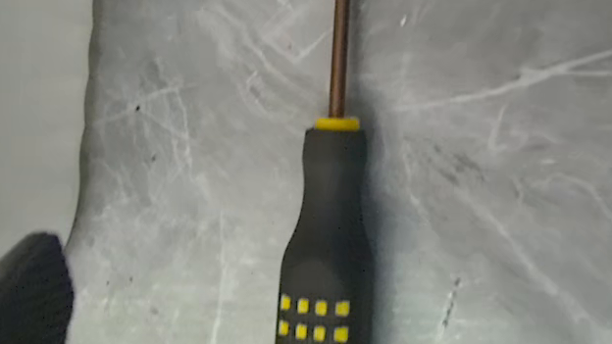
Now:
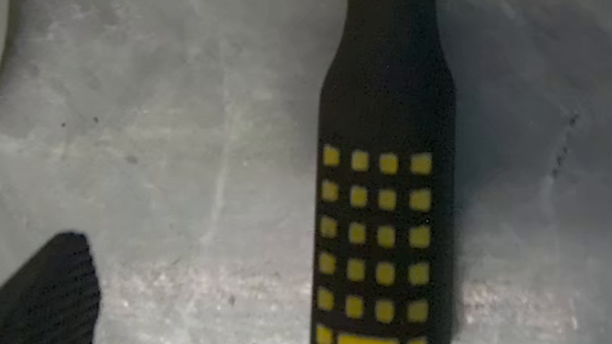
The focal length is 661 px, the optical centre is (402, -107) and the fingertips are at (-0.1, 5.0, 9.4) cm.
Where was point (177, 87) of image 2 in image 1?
[188, 255]
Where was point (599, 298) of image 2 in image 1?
out of view
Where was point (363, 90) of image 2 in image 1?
[308, 255]
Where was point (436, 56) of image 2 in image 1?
[362, 232]
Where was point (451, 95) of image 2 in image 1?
[372, 261]
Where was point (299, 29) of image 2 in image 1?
[274, 212]
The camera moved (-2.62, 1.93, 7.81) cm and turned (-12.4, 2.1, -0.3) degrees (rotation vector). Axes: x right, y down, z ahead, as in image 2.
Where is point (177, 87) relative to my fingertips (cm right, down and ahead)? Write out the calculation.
Match in image 1: (188, 255)
Lens distortion: small
Corrected for the turn = (188, 255) rotated by (12.4, -2.1, 0.3) degrees = (179, 88)
Shift in x = 179 - 177 = 2 px, too small to triangulate
Depth by eye ≈ 14.5 cm
Right of the camera ≈ -4.9 cm
Down from the camera ≈ 4.0 cm
Offset = (right, down, depth) - fingertips = (-4.9, 4.0, 14.5) - (-0.1, 5.0, 9.4) = (-4.8, -1.0, 5.1) cm
Between the fingers? no
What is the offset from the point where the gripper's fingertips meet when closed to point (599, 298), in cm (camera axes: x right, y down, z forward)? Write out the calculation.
Match in image 1: out of view, so can't triangulate
Depth by eye ≈ 13.0 cm
Right of the camera ≈ 3.9 cm
Down from the camera ≈ 7.5 cm
Offset = (right, down, depth) - fingertips = (3.9, 7.5, 13.0) - (-0.1, 5.0, 9.4) = (4.0, 2.5, 3.6) cm
Between the fingers? no
